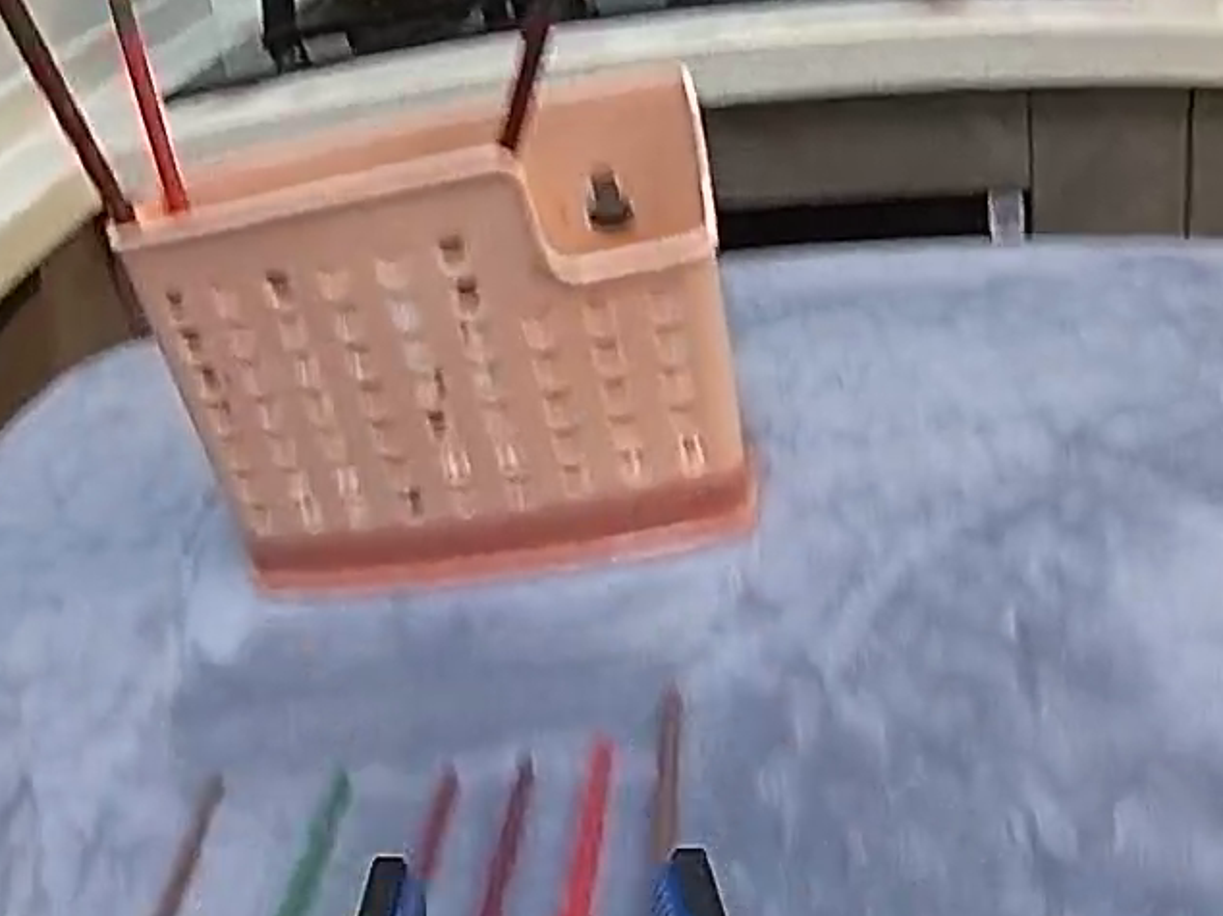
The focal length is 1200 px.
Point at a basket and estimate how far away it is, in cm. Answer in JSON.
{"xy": [446, 353], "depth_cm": 36.2}
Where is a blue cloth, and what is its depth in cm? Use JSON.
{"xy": [1142, 710], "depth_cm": 30.0}
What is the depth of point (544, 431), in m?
0.38
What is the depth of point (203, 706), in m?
0.39
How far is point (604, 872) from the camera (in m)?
0.30
